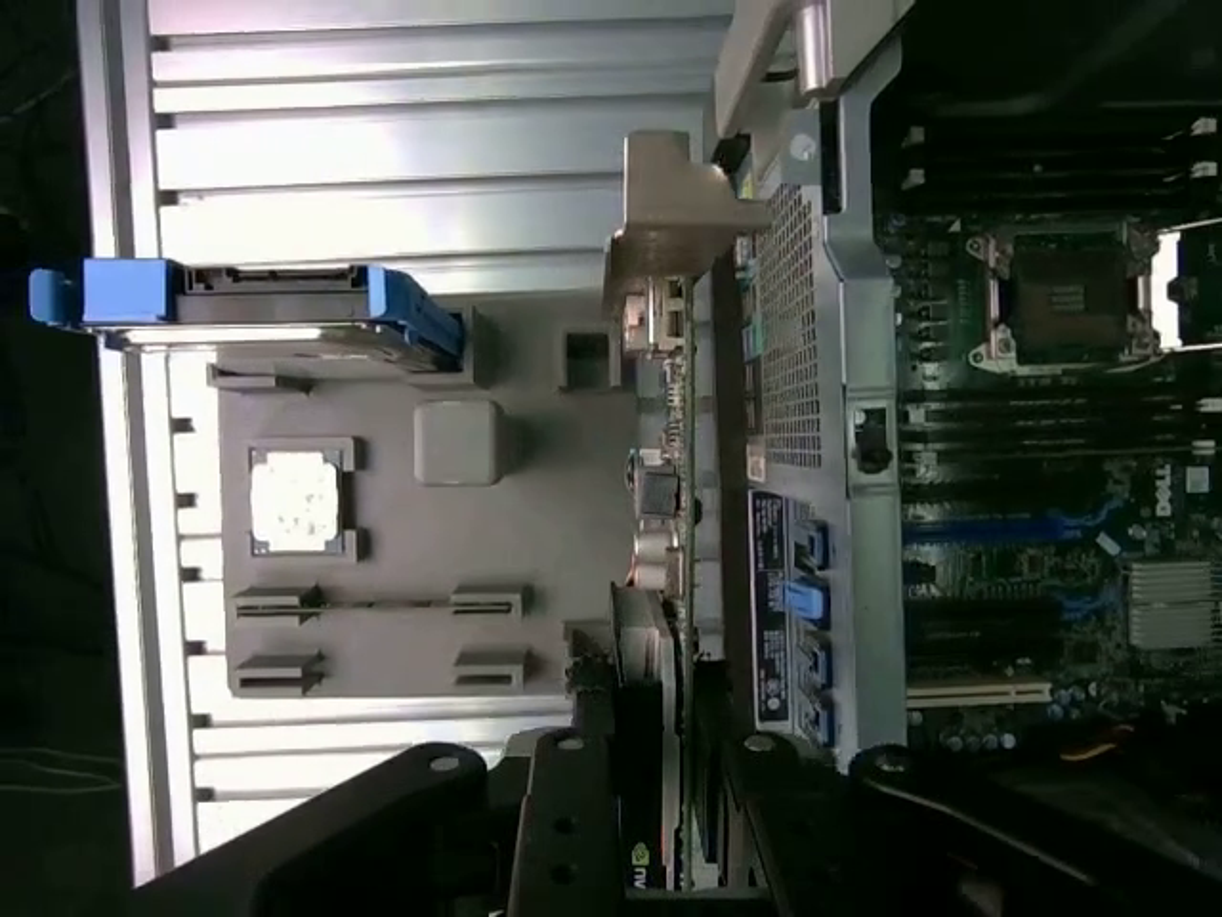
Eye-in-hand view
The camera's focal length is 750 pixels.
Q: Quick check: the CPU socket at [1066, 285] wider than 20cm?
A: no
